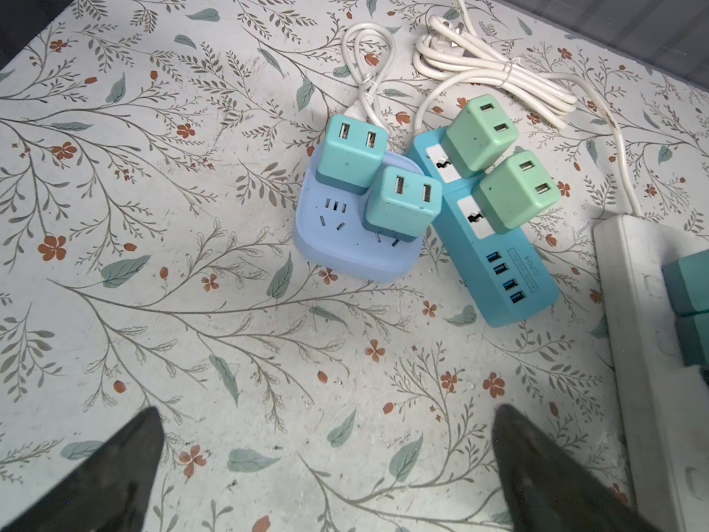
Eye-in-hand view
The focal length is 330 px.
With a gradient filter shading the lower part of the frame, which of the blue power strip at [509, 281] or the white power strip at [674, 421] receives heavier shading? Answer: The white power strip
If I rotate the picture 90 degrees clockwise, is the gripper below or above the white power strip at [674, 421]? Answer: Above
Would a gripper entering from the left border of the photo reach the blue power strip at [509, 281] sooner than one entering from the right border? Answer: No
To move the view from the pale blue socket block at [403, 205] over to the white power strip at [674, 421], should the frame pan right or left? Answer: Right
